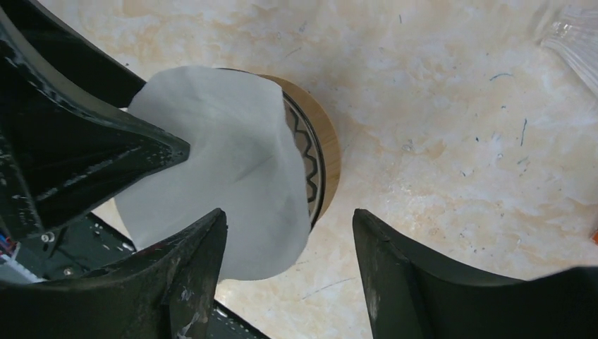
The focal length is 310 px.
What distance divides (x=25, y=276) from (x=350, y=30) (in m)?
0.509

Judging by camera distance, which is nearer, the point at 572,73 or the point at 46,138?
the point at 46,138

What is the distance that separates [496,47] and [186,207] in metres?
0.289

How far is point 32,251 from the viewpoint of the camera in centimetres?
39.2

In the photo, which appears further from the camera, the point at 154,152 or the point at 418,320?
the point at 154,152

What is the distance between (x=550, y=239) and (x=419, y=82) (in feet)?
0.631

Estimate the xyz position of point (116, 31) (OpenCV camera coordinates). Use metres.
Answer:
(-0.202, -0.155, 0.333)

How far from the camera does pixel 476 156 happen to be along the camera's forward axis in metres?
0.285

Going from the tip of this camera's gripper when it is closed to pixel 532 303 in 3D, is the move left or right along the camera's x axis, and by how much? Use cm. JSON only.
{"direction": "right", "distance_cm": 3.7}

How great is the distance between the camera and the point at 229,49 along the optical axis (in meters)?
0.313

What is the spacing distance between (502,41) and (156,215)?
310 millimetres

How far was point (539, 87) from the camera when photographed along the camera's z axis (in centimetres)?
26.7

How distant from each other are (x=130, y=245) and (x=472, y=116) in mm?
405

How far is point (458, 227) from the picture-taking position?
0.978ft

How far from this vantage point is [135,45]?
0.332 meters

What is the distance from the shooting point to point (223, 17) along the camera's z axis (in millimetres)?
310

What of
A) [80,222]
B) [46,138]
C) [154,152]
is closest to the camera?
[46,138]

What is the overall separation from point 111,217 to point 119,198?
0.834ft

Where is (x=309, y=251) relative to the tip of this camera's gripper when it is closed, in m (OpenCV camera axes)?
(0.016, 0.065, 0.181)

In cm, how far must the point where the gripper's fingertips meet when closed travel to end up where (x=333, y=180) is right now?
6.5

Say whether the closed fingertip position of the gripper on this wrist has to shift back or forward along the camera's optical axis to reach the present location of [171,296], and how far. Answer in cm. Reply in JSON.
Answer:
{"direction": "back", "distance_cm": 6.8}

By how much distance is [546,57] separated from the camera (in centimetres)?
26.3

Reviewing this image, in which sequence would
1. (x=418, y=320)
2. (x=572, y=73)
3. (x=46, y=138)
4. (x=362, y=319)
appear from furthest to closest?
1. (x=362, y=319)
2. (x=572, y=73)
3. (x=46, y=138)
4. (x=418, y=320)

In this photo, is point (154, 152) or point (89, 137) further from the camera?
point (154, 152)

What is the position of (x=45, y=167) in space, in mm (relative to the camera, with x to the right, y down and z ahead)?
(-102, -2, 121)

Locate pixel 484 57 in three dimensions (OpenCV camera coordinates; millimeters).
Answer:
(167, -103, 272)

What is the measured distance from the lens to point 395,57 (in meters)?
0.286
